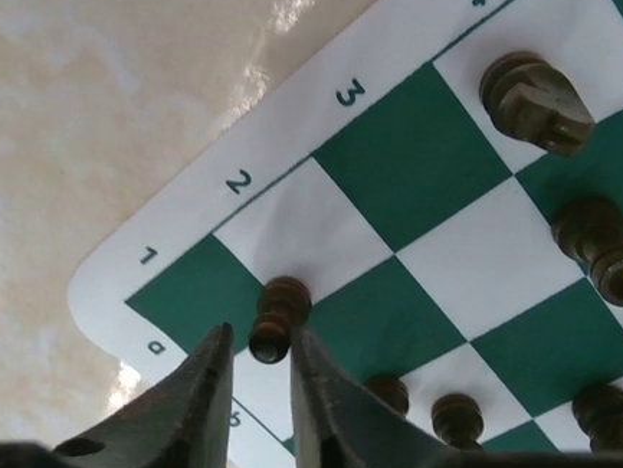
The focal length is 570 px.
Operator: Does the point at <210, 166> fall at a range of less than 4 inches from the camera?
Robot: No
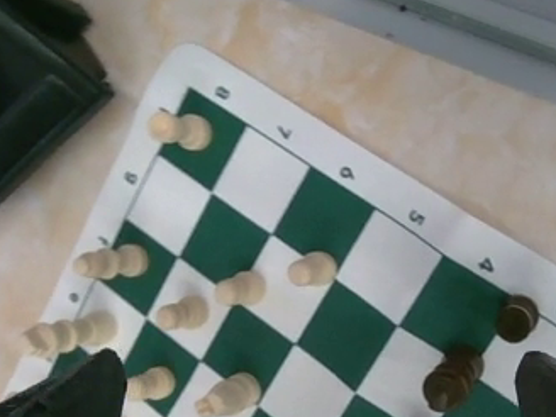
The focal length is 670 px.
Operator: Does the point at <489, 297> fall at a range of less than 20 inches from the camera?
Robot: Yes
